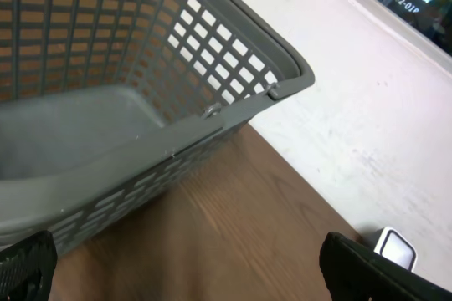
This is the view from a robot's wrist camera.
how far is the hand from the grey basket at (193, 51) at the finger tips
A: 280 millimeters B: 401 millimeters
B
